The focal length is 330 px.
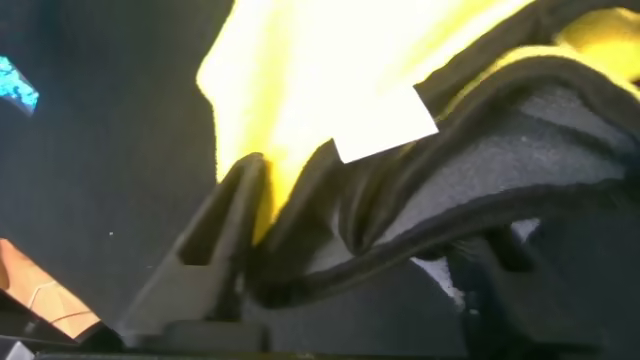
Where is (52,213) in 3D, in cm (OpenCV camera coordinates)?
(-24.2, 2.7, 29.4)

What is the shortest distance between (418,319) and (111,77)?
0.944 feet

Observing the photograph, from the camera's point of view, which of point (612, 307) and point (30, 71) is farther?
point (30, 71)

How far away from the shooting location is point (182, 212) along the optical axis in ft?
0.821

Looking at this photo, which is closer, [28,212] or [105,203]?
[105,203]

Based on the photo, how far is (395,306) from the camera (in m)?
0.212

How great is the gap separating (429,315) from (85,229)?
291mm

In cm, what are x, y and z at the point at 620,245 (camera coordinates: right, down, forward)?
(16.3, 3.3, 17.3)

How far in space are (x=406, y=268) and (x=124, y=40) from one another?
26.3 cm

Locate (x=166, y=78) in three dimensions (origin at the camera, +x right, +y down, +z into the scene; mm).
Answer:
(-111, -78, 238)

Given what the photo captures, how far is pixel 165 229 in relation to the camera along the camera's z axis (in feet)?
0.845

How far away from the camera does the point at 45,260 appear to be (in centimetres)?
30.7

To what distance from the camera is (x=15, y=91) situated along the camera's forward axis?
28.5 centimetres

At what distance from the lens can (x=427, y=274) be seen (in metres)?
0.204

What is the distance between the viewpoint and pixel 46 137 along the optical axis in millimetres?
282

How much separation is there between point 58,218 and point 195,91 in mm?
187

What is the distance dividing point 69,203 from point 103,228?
0.138 ft

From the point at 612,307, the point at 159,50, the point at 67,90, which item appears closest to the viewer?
the point at 612,307

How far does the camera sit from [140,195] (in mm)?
261

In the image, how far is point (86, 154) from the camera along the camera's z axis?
0.271 m

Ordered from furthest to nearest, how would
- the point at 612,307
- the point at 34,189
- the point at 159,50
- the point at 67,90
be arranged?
the point at 34,189 → the point at 67,90 → the point at 159,50 → the point at 612,307

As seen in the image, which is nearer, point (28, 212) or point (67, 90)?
point (67, 90)

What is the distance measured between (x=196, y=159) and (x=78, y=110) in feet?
0.395
